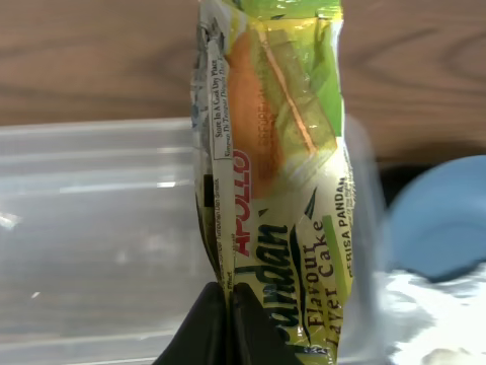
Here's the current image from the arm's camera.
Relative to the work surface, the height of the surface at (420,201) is 1.9 cm.
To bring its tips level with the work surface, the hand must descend 17.3 cm.
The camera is 27.4 cm above the work surface.
